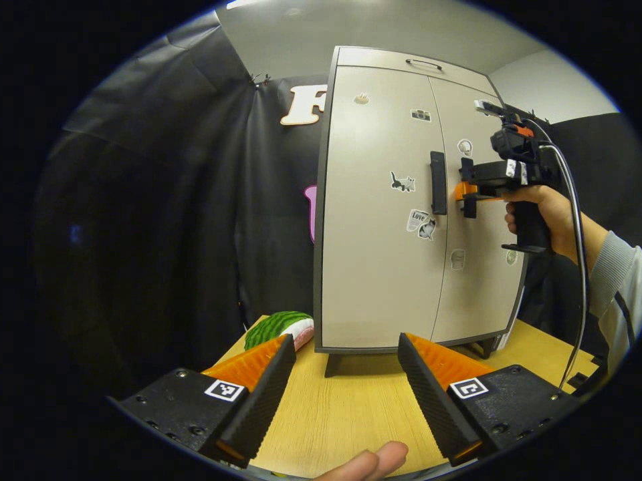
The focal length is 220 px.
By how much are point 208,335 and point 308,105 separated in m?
1.161

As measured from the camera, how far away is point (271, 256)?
0.844m

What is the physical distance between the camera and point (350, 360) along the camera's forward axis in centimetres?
51.1

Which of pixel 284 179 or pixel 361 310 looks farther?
pixel 284 179

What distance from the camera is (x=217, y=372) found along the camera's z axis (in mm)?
83

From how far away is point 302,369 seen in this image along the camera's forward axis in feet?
1.557

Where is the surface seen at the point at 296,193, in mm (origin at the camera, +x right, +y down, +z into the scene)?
(-97, -208, 811)

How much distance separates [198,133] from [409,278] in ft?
2.680

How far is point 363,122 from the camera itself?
0.381 meters

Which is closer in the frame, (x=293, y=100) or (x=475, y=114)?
(x=475, y=114)

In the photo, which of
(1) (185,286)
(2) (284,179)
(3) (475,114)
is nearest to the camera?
(3) (475,114)

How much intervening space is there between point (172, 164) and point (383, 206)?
24.33 inches

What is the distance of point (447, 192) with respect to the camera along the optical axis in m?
0.362

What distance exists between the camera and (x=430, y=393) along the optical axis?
65 mm

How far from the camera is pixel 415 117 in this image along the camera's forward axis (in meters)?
0.369

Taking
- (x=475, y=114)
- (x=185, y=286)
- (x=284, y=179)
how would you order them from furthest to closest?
(x=284, y=179) → (x=185, y=286) → (x=475, y=114)

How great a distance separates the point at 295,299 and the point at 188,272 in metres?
0.445

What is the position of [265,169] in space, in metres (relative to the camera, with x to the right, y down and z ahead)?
(-0.231, -0.329, 0.814)

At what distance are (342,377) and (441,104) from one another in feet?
2.691

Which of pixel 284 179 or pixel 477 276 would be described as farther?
pixel 284 179

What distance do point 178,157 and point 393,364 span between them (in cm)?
94.6

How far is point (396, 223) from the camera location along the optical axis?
387 mm

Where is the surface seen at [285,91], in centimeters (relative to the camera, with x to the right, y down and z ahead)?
(-19.6, -81.7, 78.7)
